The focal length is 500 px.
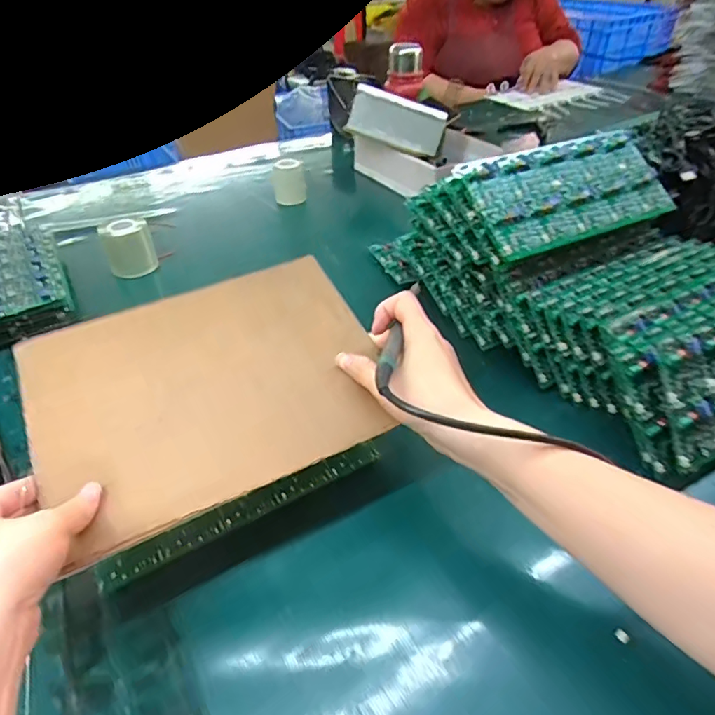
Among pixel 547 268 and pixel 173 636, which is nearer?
pixel 173 636

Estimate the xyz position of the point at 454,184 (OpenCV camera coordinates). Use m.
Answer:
(0.093, -0.166, 0.479)

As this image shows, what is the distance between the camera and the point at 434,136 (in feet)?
2.585

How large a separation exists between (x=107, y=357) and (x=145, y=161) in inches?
78.32

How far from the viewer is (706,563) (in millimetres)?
245

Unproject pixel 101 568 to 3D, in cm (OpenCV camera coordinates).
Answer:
(-17.9, 14.8, 35.0)

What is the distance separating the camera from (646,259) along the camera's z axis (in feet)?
1.673

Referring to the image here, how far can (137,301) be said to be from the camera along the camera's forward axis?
0.686 m

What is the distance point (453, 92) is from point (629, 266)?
0.634 metres

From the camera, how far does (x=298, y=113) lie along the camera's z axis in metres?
2.166

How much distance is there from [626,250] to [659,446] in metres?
0.222

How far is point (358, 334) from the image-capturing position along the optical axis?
0.414 meters

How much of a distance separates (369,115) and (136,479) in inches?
27.79

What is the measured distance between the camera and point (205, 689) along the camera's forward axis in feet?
0.980

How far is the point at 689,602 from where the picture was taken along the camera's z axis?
0.252 m

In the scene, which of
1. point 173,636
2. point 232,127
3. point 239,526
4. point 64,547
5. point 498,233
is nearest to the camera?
point 64,547

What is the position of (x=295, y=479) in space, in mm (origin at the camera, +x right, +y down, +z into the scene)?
(-50, 99, 404)

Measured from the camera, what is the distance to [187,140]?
5.855ft

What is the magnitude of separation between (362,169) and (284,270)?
52.2cm

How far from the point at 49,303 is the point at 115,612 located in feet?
1.185

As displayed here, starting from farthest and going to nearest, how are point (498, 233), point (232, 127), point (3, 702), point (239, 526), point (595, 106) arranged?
point (232, 127), point (595, 106), point (498, 233), point (239, 526), point (3, 702)

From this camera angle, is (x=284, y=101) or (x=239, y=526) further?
(x=284, y=101)

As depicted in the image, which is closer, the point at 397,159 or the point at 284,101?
the point at 397,159
